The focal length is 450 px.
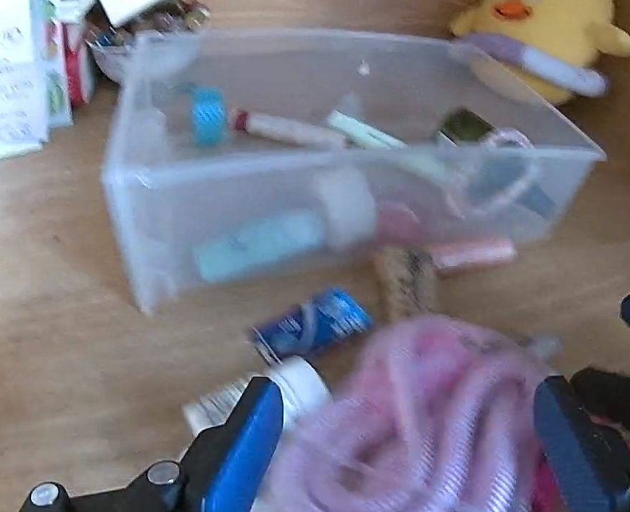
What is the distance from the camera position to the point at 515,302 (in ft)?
0.74

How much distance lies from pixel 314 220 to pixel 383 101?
0.18 metres

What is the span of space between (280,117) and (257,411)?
24.0 cm

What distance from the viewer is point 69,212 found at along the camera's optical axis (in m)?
0.24

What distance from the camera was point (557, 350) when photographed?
8.09 inches

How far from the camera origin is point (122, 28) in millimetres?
305

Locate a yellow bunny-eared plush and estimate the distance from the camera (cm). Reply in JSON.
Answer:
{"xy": [544, 19], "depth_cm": 33.4}

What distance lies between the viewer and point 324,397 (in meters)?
0.16

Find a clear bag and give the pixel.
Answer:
[410, 455]

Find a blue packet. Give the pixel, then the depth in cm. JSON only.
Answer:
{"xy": [312, 324], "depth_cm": 19.9}

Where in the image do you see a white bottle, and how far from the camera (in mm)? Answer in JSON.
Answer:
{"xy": [302, 386], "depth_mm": 154}

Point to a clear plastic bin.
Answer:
(171, 237)

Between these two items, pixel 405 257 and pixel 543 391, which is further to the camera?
pixel 405 257

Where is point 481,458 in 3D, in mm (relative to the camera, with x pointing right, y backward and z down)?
(50, -125, 65)

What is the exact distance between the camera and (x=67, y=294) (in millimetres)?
204

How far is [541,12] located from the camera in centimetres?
33.4

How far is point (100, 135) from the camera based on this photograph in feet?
1.00

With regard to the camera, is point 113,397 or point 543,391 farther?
point 113,397

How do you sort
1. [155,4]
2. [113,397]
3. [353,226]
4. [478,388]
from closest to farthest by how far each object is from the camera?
[478,388] → [113,397] → [353,226] → [155,4]

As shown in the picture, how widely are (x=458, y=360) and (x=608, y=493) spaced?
10.1 cm

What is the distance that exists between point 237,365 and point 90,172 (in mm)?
177

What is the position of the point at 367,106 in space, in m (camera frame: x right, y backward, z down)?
(0.038, -0.333, -0.116)

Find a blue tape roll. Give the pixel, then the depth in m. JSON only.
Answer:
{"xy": [207, 115], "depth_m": 0.268}
